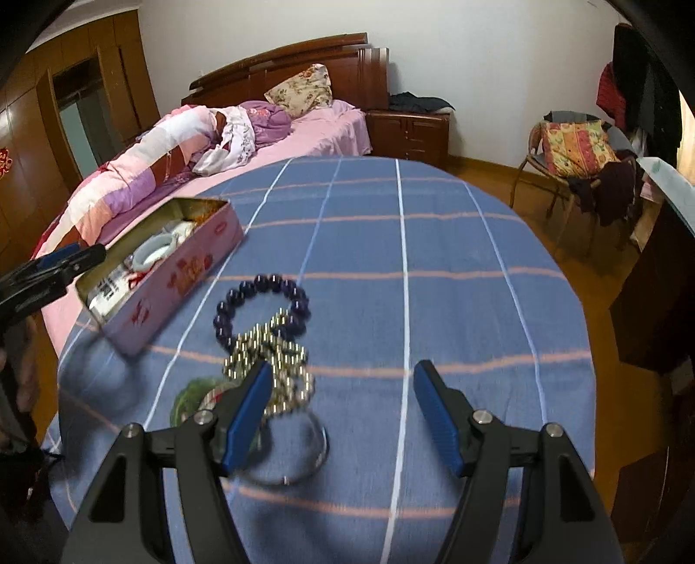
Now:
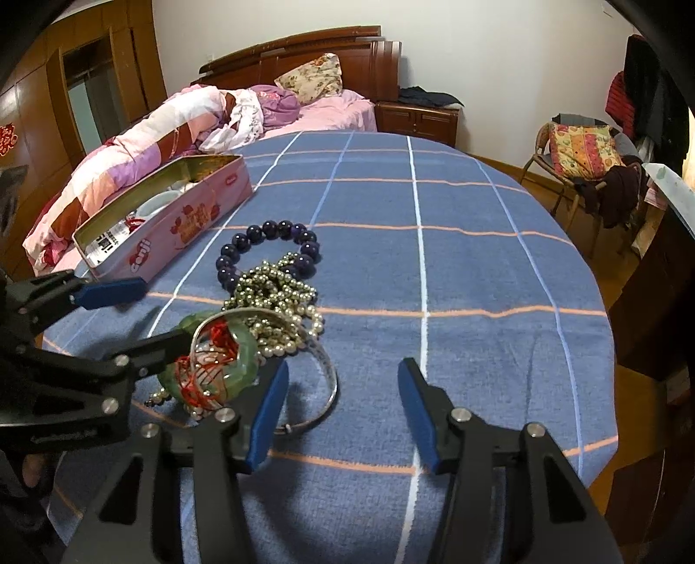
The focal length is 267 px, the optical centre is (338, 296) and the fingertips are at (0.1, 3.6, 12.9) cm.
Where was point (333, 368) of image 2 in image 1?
[322, 429]
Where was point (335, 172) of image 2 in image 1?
[323, 211]
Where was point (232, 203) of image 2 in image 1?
[224, 250]
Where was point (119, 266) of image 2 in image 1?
[123, 326]
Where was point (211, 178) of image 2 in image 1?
[201, 230]
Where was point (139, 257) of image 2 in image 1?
[141, 316]
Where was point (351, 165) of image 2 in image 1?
[339, 201]
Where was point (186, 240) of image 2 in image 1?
[183, 292]
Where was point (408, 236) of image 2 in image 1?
[394, 285]
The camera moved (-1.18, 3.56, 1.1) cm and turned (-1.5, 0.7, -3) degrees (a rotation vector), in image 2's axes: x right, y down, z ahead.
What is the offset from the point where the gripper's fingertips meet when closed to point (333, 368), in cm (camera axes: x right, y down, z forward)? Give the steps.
Same point in image 1: (322, 429)
Lens distortion: too large to triangulate
Depth by eye ≈ 13.0 cm
Right of the camera = (x - centre x) · depth / focal length = (333 - 338) · 13.0 / 267 = -0.2 cm
Down from the camera = (y - centre y) · depth / focal length = (368 - 296) · 13.0 / 267 = 3.5 cm
From the fingertips = (right, down, depth) - fingertips = (-0.2, 3.5, 13.0) - (0.1, 3.6, 12.9) = (-0.3, -0.1, 0.1) cm
Would closing now pinch that exact spot? yes
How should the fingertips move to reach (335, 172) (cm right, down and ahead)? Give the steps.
Same point in image 1: (323, 211)
Lens distortion: too large to triangulate
Depth by eye ≈ 28.9 cm
Right of the camera ≈ -0.4 cm
Down from the camera ≈ -14.6 cm
From the fingertips = (right, down, depth) - fingertips = (-0.4, -14.6, 28.9) - (0.1, 3.6, 12.9) = (-0.5, -18.2, 16.0) cm
Would closing now pinch that exact spot? no
